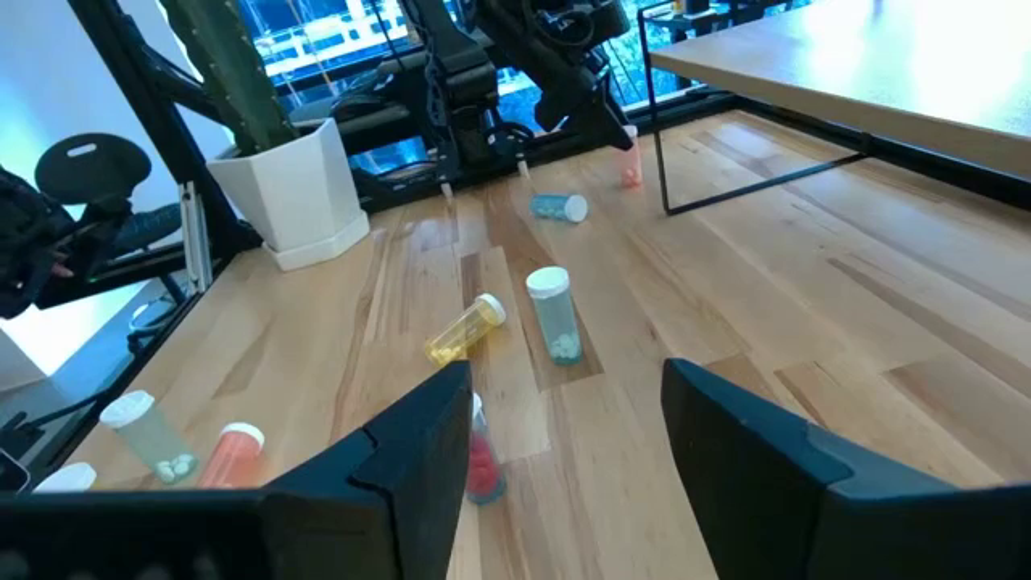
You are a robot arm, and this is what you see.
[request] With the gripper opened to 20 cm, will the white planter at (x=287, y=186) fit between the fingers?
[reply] yes
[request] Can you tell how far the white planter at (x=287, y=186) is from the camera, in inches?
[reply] approximately 21.8 in
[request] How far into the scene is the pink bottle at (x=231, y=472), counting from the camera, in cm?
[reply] approximately 31.7 cm
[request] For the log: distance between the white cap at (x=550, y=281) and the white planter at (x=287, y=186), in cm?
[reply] approximately 37.3 cm
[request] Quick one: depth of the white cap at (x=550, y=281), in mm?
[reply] approximately 320 mm
